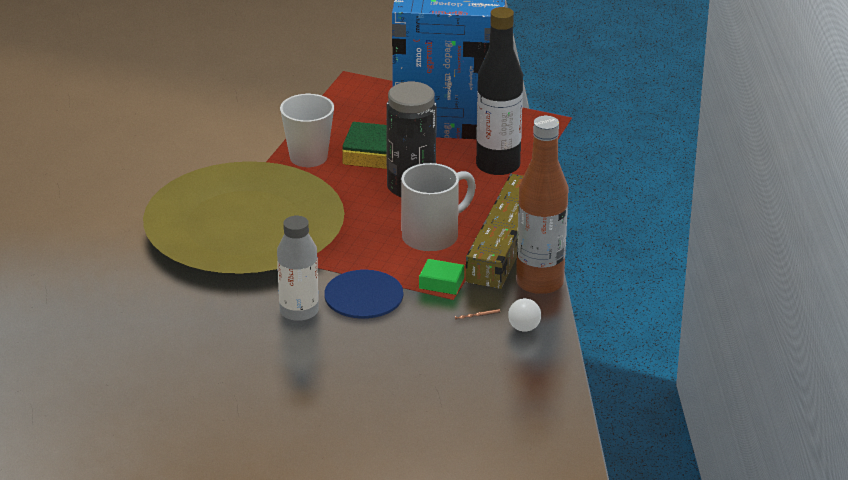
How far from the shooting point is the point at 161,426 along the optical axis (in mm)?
2522

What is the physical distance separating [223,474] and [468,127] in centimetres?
76.1

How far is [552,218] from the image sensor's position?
8.779 ft

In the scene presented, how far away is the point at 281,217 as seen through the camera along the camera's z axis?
9.406 feet

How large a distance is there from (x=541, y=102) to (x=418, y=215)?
7.026ft

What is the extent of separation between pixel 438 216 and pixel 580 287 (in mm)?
1560

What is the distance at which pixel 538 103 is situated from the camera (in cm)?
488.8

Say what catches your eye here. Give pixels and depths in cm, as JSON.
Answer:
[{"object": "cup", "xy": [307, 128], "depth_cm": 292.9}, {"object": "plate", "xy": [239, 215], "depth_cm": 287.0}]

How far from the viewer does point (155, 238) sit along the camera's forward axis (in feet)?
9.213

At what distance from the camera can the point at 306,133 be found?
2935 mm

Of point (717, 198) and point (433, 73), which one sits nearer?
point (433, 73)

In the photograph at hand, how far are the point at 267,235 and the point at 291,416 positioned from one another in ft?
1.197

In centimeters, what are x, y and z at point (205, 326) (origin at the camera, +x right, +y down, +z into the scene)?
(-26.6, 10.5, 267.9)

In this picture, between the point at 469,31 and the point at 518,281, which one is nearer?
the point at 518,281

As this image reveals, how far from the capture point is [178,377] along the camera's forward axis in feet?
8.519

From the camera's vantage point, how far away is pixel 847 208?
9.080 feet

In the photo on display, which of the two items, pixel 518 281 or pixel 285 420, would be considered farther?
pixel 518 281

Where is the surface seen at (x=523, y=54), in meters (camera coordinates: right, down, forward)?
(0.229, -0.426, 5.068)
